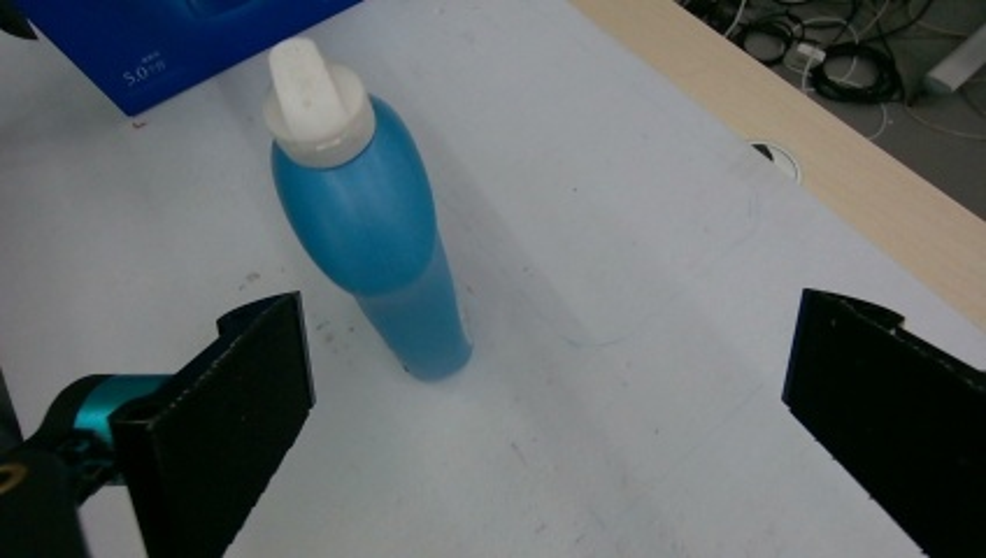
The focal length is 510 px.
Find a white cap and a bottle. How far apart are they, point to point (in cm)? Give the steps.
White cap: at (319, 119), depth ≈ 13.9 cm
Bottle: at (349, 177), depth ≈ 15.3 cm
Difference across the image ≈ 1.4 cm
Depth difference = 15.3 − 13.9 = 1.4 cm
Distance = √(difference across the image² + depth difference²) = √(1.4² + 1.4²) = 2.0 cm
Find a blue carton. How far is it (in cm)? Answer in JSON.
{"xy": [149, 47], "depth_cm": 37.9}
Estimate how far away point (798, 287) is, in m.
0.319
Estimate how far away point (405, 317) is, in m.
0.211
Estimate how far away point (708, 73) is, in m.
0.421
